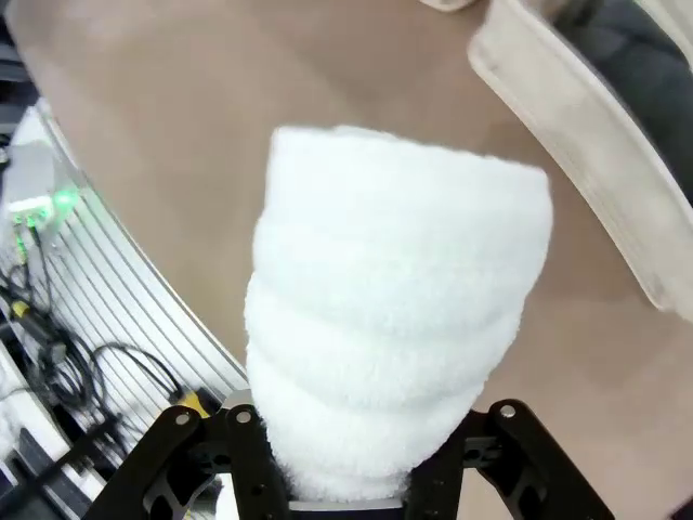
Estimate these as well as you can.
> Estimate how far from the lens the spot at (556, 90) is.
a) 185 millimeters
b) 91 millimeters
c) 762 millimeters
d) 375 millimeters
a
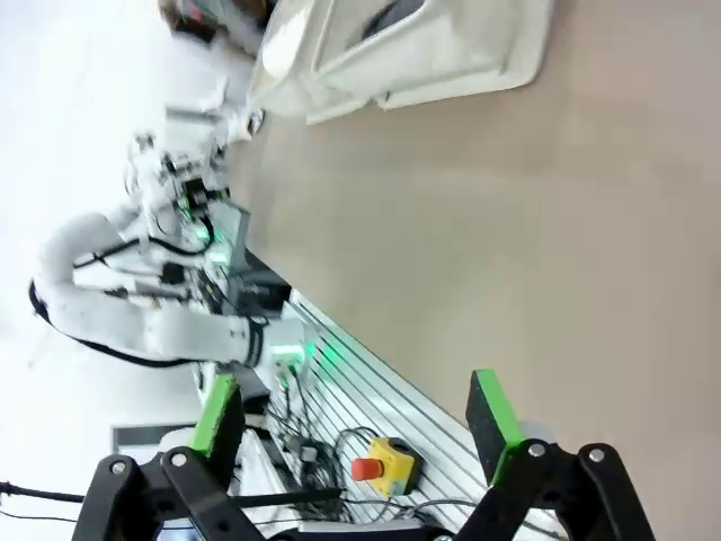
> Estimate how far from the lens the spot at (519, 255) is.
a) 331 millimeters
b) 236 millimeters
a
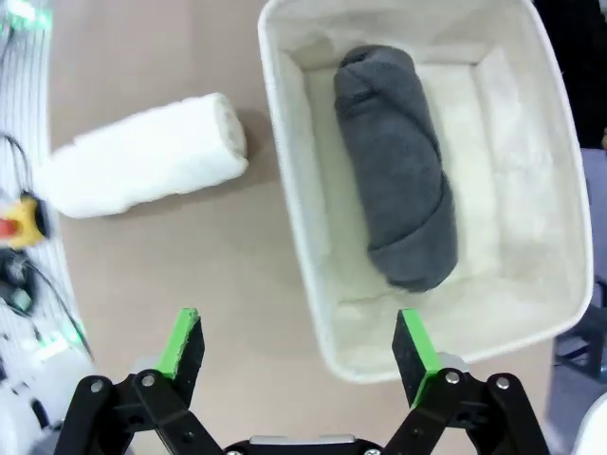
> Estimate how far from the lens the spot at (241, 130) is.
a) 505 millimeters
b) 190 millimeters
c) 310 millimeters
c
